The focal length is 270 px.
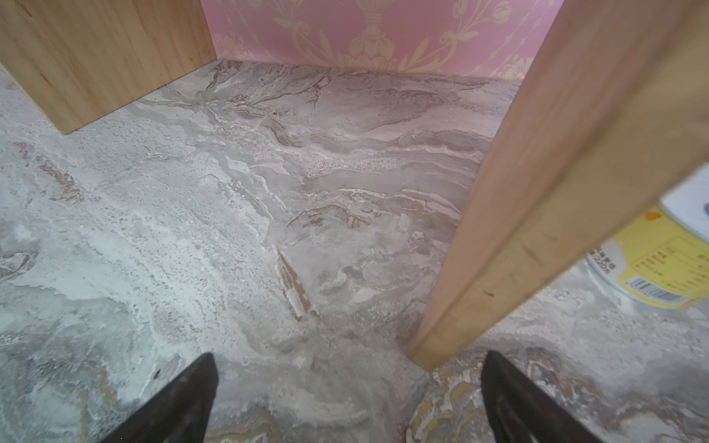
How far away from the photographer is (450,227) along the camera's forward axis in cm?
22.2

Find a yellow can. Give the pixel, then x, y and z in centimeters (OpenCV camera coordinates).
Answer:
[666, 266], at (19.2, 2.6, 17.1)

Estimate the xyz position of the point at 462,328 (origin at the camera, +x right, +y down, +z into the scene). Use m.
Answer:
(0.042, 0.039, 0.108)

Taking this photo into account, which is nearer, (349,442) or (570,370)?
(349,442)

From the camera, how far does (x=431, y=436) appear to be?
0.14 m

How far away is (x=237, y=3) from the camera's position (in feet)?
1.13

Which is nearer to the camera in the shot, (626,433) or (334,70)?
(626,433)

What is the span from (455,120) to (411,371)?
256mm

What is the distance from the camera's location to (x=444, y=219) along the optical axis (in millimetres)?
226

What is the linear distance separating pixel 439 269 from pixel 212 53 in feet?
1.29

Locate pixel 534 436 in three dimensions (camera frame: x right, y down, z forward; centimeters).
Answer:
(4.6, 5.1, 7.1)

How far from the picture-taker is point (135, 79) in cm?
29.2

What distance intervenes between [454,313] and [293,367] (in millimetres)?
101

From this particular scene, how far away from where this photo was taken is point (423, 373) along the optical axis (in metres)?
0.16

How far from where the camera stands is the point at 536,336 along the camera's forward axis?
176 millimetres

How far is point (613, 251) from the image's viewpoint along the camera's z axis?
194 millimetres

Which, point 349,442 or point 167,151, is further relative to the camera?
point 167,151

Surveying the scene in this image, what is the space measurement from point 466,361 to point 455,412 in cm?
2.7
